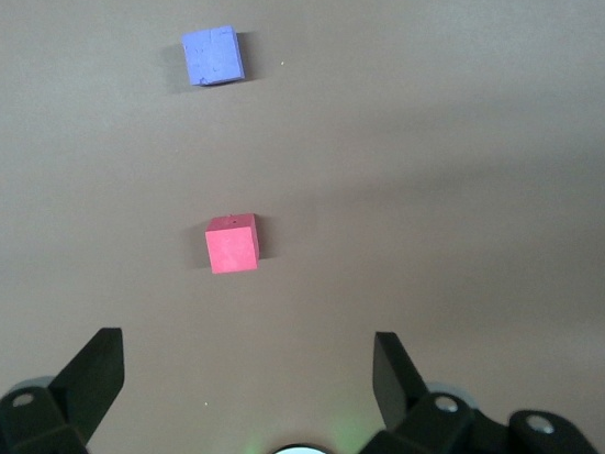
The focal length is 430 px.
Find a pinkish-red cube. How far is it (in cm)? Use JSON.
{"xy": [232, 244], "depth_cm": 55.3}
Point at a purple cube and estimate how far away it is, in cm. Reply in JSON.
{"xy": [212, 56], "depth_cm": 49.8}
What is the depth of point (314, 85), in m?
0.560
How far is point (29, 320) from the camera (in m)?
0.643
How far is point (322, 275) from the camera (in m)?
0.622
